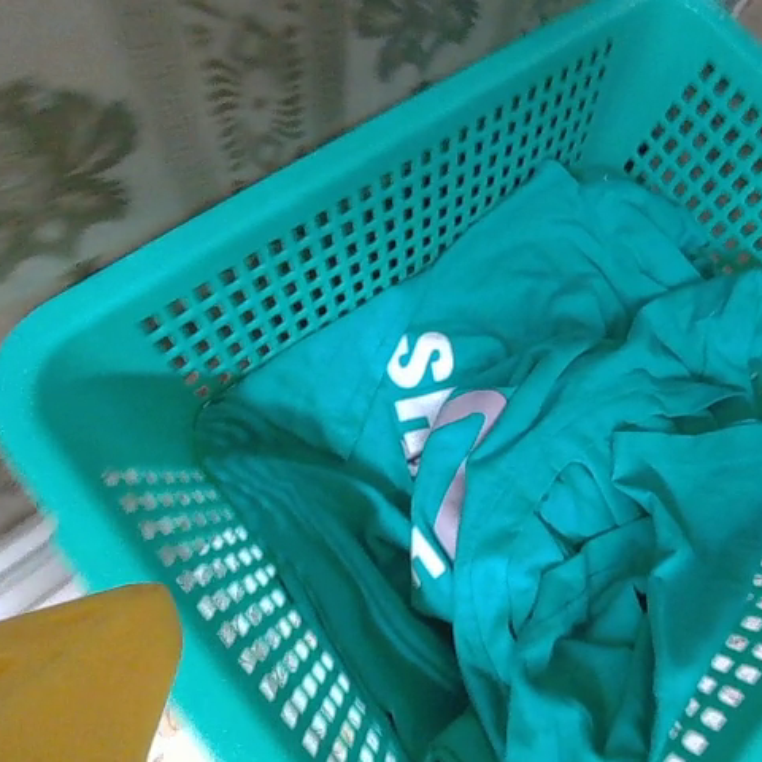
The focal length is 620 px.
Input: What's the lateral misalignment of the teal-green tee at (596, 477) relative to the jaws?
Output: right: 5.4 cm
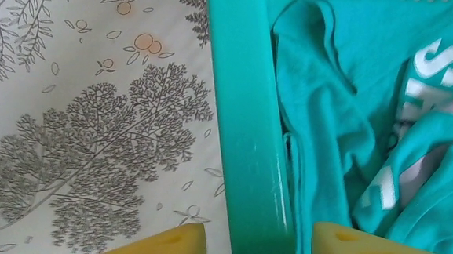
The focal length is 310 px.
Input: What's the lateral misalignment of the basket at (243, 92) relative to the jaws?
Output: left: 0.5 cm
